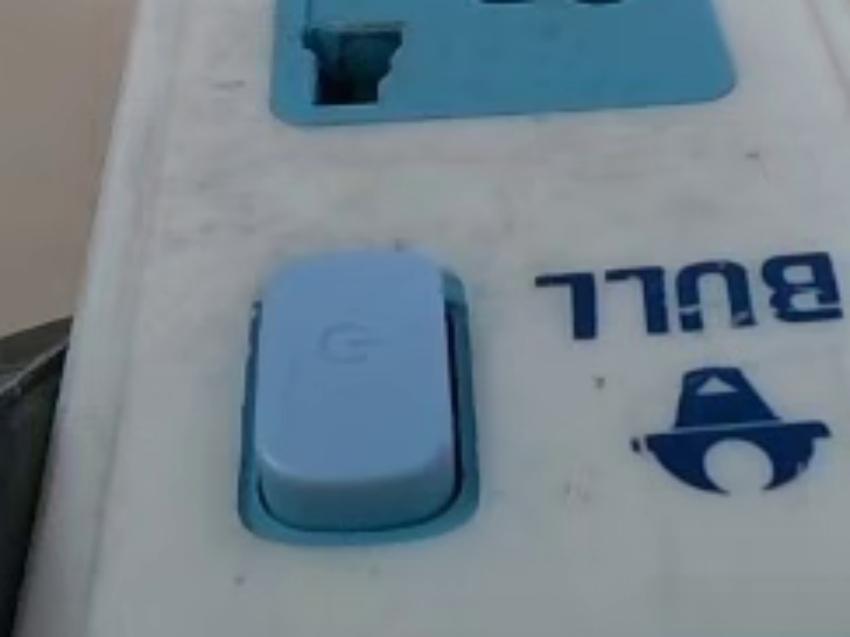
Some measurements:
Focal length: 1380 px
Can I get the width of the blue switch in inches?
0.4 inches.
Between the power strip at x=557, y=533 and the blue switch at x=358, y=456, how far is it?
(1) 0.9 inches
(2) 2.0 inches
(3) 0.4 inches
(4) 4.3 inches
3
